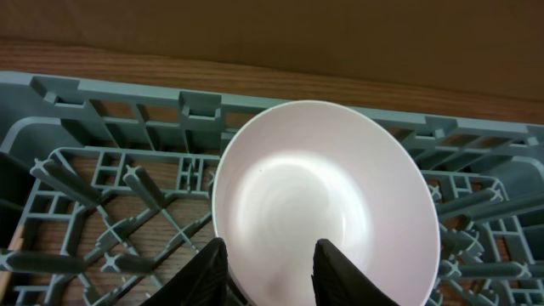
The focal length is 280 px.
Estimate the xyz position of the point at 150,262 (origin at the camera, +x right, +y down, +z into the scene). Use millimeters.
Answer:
(-90, 84, 209)

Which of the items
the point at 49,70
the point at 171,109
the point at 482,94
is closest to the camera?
the point at 171,109

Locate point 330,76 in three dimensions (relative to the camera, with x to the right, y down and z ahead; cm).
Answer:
(7.8, -9.7, 35.6)

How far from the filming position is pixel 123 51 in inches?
12.79

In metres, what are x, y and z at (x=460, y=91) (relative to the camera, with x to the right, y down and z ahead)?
(0.266, -0.084, 0.381)

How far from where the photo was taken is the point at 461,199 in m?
0.23

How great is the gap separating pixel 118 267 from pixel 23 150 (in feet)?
0.47

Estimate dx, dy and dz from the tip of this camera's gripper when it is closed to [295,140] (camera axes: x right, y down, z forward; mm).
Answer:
(16, -42, 78)

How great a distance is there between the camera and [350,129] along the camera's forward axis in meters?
0.17

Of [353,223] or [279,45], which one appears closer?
[353,223]

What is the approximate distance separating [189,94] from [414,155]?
21.0cm

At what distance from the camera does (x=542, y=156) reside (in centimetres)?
25.8

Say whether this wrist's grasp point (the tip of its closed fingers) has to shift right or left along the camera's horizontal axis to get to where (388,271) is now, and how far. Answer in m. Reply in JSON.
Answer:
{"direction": "right", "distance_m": 0.066}

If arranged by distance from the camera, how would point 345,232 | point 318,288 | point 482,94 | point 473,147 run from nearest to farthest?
point 318,288 < point 345,232 < point 473,147 < point 482,94

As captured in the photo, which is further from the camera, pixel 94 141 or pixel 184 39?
pixel 184 39

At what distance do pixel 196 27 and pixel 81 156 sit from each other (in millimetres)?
173

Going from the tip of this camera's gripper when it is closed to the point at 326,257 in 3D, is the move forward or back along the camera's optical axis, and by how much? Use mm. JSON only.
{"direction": "back", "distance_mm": 17}

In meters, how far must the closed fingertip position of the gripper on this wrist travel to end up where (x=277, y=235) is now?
0.07

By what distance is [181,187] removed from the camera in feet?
0.82

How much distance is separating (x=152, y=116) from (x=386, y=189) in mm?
175

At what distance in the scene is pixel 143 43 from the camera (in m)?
0.32

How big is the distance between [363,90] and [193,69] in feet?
0.70

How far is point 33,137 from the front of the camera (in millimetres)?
217

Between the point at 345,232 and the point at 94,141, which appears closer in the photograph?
the point at 345,232

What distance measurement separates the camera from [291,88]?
0.34m

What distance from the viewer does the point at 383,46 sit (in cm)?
31.2

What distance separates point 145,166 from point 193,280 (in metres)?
0.23
